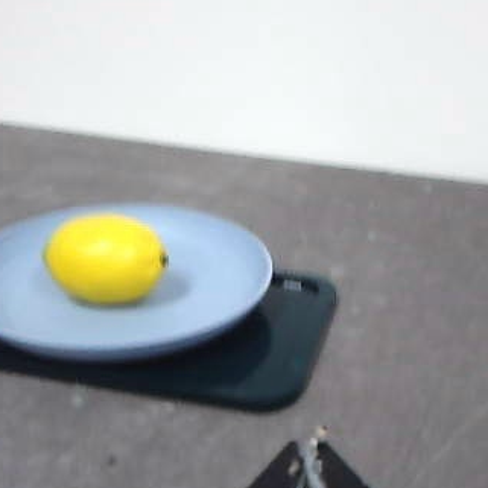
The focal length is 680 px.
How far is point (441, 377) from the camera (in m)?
0.41
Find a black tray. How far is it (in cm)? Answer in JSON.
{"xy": [266, 362], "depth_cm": 40.8}
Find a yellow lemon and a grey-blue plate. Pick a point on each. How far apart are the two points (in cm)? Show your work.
Yellow lemon: at (108, 257), depth ≈ 41.4 cm
Grey-blue plate: at (212, 289), depth ≈ 46.7 cm
Difference in the image plane ≈ 5.7 cm
Depth difference = 46.7 - 41.4 = 5.3 cm
Distance = √(difference in the image plane² + depth difference²) = √(5.7² + 5.3²) = 7.8 cm
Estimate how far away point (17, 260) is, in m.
0.47
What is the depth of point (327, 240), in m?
0.58
